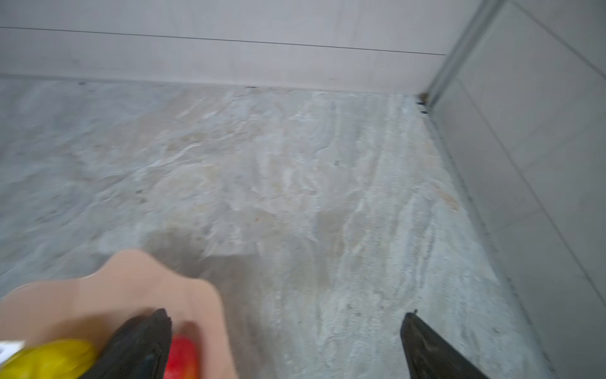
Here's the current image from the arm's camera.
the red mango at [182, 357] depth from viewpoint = 21 centimeters
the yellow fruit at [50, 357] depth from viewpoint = 18 centimeters
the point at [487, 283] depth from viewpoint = 28 centimeters
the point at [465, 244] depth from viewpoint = 31 centimeters
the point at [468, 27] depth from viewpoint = 41 centimeters
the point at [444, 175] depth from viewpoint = 37 centimeters
